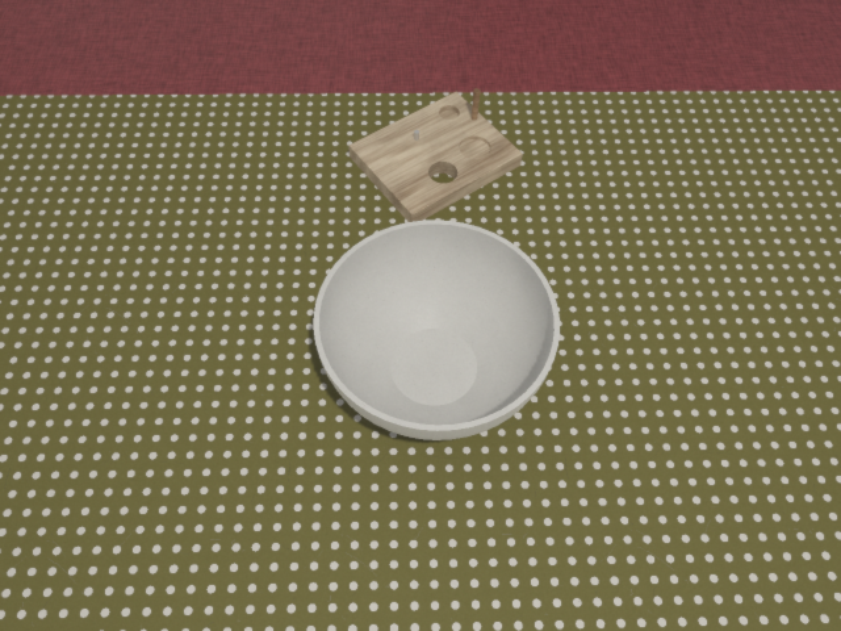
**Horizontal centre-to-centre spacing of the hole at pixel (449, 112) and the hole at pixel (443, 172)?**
95mm

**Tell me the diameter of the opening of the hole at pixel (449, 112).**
24mm

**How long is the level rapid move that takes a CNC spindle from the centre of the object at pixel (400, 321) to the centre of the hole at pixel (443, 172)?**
236mm

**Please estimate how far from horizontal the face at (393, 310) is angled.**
42°

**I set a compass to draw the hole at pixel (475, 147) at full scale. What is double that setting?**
36mm

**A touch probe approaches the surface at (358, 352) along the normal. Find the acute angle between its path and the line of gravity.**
44°

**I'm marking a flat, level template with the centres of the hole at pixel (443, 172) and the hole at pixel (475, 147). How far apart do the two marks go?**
54mm

